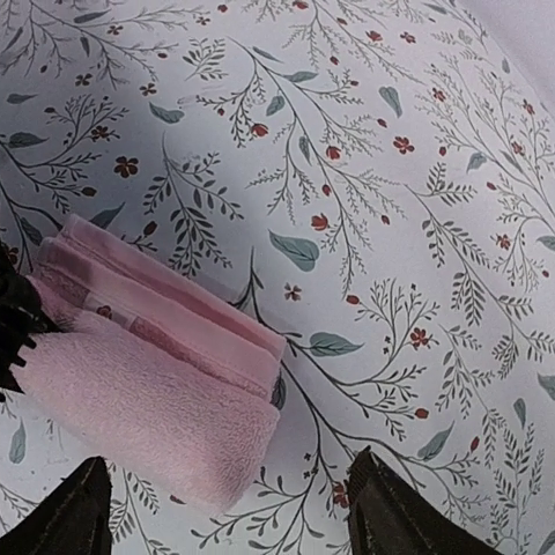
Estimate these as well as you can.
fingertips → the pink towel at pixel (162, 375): 7.8 cm
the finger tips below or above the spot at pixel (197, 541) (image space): above
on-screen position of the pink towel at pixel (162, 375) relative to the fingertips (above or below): above
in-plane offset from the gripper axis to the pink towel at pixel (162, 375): left 2.8 cm / down 2.2 cm
